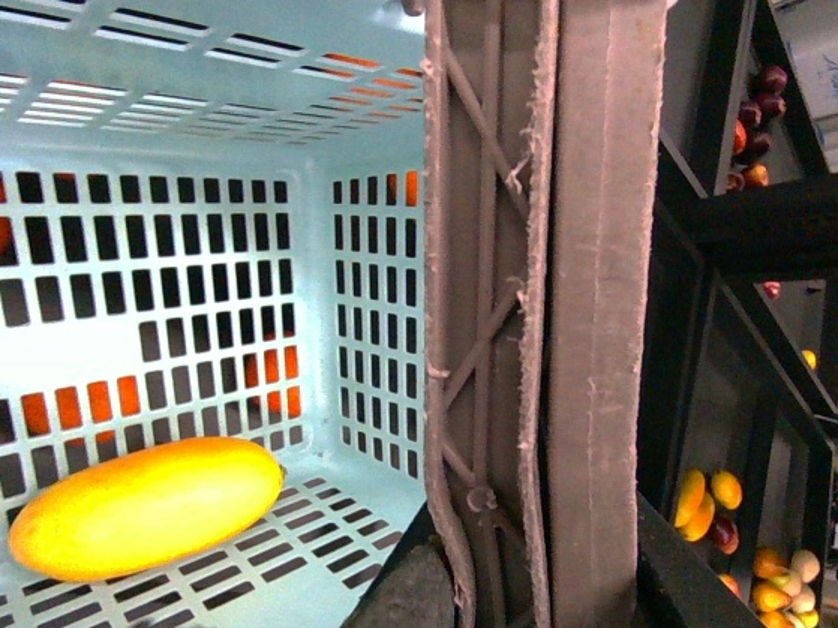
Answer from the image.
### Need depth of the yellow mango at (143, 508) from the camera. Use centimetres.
approx. 28.1 centimetres

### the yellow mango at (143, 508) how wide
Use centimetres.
approx. 5.7 centimetres

